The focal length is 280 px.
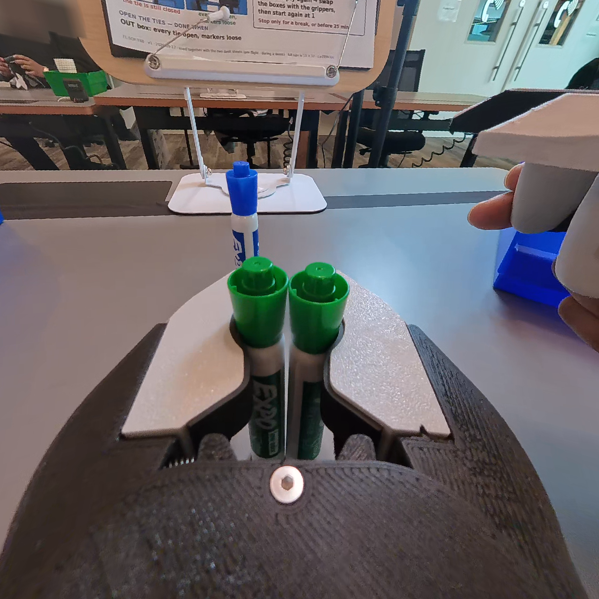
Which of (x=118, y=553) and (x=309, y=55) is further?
(x=309, y=55)

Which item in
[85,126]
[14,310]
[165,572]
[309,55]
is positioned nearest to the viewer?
[165,572]

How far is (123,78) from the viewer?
0.29m

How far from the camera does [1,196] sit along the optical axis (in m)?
0.38

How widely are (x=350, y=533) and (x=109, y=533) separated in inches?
1.49

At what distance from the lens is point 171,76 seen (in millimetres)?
290

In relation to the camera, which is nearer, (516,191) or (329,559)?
(329,559)

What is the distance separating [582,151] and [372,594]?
0.10 meters

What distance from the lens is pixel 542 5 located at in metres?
3.77

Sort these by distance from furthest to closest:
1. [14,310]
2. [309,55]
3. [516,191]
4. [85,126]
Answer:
[85,126]
[309,55]
[14,310]
[516,191]

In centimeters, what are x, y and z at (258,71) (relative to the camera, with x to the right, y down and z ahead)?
(-4.5, -25.0, 29.7)

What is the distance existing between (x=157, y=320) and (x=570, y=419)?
297 millimetres

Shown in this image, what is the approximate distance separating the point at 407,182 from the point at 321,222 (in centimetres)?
25.5

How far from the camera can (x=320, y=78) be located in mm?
313

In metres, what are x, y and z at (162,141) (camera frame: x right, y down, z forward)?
(-1.085, -1.257, 2.130)

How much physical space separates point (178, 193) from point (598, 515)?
1.647 feet

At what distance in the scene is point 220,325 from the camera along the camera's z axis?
9.2 cm

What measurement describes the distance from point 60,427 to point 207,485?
0.553ft

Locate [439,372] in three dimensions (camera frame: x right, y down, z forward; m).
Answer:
(0.038, 0.019, 0.079)

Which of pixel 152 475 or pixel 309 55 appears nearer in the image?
pixel 152 475

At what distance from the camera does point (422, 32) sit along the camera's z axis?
3678 millimetres

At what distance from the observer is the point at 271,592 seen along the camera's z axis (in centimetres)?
4.0

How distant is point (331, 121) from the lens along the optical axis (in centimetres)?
370.0
